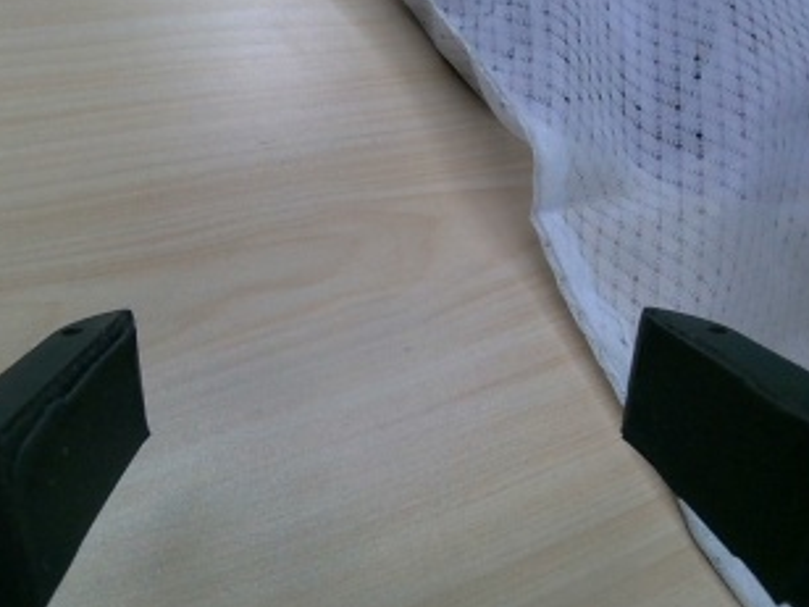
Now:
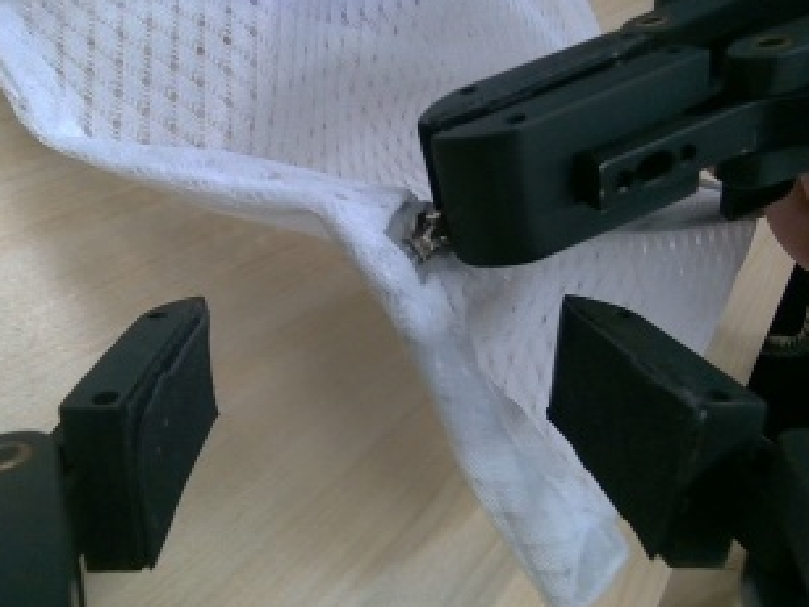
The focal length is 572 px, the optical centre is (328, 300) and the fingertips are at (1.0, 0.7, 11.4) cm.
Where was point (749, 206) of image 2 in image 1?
out of view
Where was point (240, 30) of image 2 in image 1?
[704, 216]
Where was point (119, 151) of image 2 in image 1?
[616, 305]
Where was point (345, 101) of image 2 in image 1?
[789, 265]
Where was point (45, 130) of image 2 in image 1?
[574, 293]
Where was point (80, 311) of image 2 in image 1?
[604, 412]
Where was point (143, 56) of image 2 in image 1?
[634, 239]
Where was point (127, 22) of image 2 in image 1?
[625, 217]
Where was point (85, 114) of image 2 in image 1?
[595, 281]
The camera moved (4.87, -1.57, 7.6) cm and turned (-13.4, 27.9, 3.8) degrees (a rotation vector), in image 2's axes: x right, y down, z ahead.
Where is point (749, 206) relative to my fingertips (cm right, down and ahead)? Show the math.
In image 1: out of view, so can't triangulate
Depth ~ 11.9 cm
Right of the camera = (x - centre x) * depth / focal length = (749 - 328) * 11.9 / 572 = 8.8 cm
Down from the camera = (y - centre y) * depth / focal length = (206 - 300) * 11.9 / 572 = -2.0 cm
Offset = (right, down, depth) - fingertips = (8.8, -2.0, 11.9) - (1.0, 0.7, 11.4) = (7.8, -2.7, 0.5) cm
Between the fingers? no
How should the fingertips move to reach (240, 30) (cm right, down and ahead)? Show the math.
In image 1: (704, 216)
Lens distortion: small
Without the rotation = (704, 216) rotated by (13.4, -27.9, -3.8) degrees = (383, 82)
Shift in x = 383 - 240 = 143 px
Pixels from centre = 383 - 328 = 55 px
Depth = (focal length * move right - pixels from centre * move ahead) / shift = (572 * 4.87 - 55 * 7.6) / 143 = (2785.64 - 418) / 143 = 2367.64 / 143 = 16.6 cm
Right of the camera = (x - centre x) * depth / focal length = (240 - 328) * 16.6 / 572 = -2.6 cm
Down from the camera = (y - centre y) * depth / focal length = (30 - 300) * 16.6 / 572 = -7.8 cm
Offset = (right, down, depth) - fingertips = (-2.6, -7.8, 16.6) - (1.0, 0.7, 11.4) = (-3.6, -8.5, 5.2) cm
Between the fingers? no
